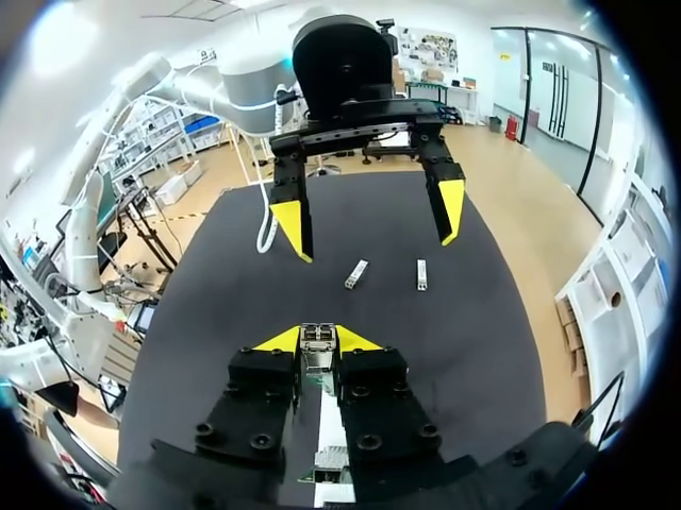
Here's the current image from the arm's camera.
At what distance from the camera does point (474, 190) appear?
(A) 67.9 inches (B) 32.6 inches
A
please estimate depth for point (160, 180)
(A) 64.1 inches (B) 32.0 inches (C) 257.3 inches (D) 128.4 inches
D
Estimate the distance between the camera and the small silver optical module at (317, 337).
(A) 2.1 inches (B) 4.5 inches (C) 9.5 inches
B
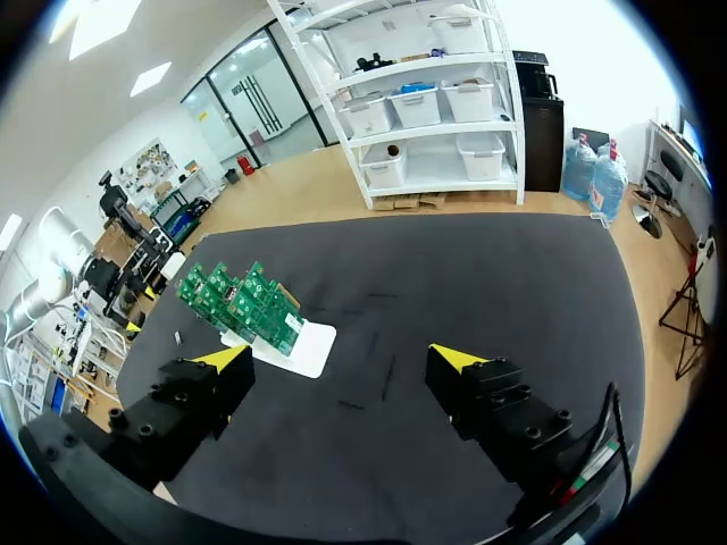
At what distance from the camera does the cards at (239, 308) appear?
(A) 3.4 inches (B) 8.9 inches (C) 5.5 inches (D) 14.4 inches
B
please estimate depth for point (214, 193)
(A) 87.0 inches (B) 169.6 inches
B
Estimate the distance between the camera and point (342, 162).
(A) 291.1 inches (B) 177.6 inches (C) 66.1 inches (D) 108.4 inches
D
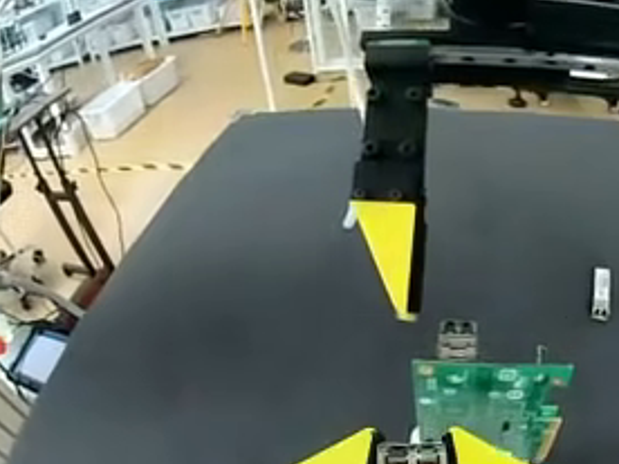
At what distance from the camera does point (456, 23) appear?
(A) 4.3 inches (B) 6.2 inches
B
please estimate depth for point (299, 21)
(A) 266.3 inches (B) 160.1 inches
B
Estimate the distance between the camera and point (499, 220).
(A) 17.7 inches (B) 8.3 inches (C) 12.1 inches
A
